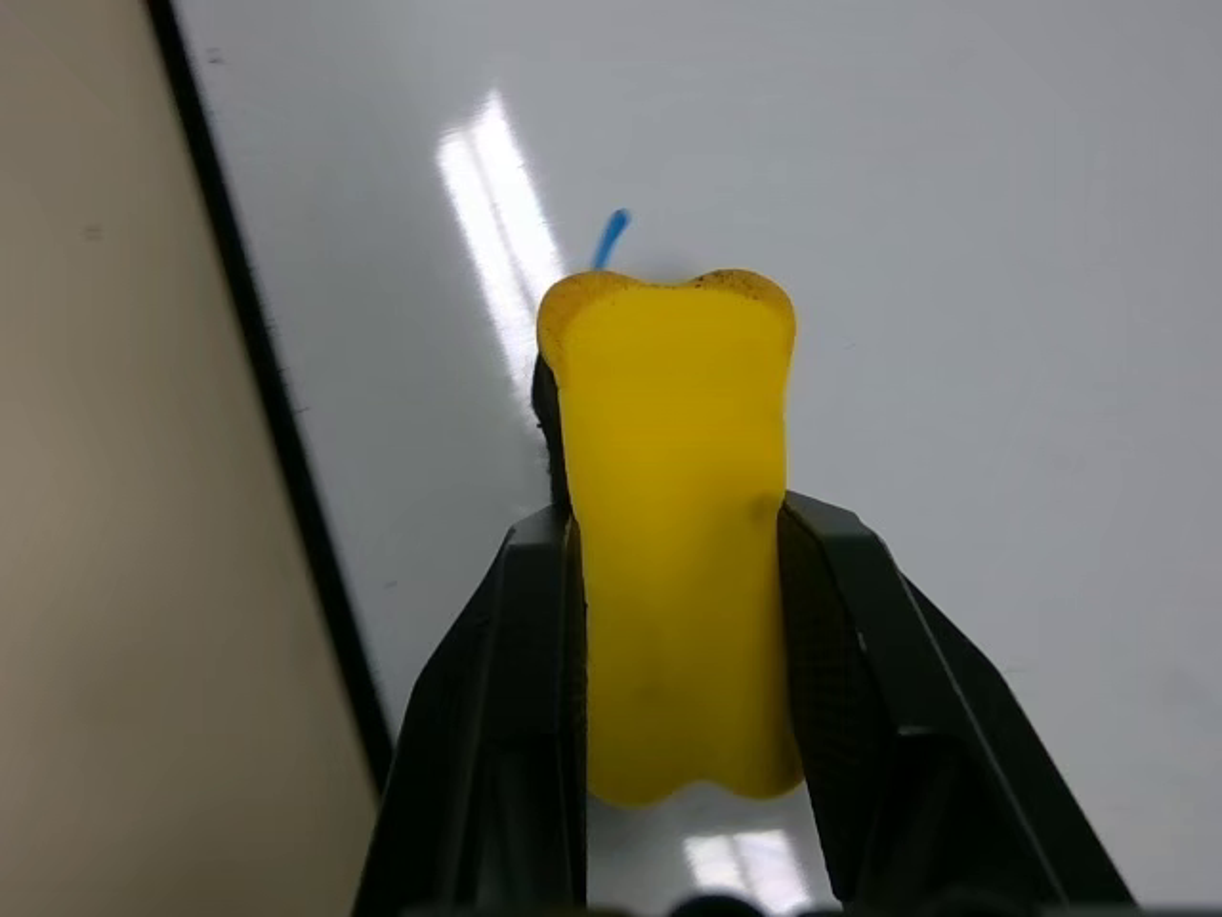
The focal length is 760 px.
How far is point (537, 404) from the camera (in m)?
0.12
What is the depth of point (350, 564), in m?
0.11
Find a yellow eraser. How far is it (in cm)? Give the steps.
Position in the image: (673, 373)
Edge pixels: (665, 286), (674, 790)
Size in the image = √((674 - 665)² + (790 - 286)²) = 504 px
Physical size ≈ 6.4 cm
Distance = focal length × physical size / size in the image = 760 × 6.4 / 504 = 9.7 cm
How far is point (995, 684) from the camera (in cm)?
6.6
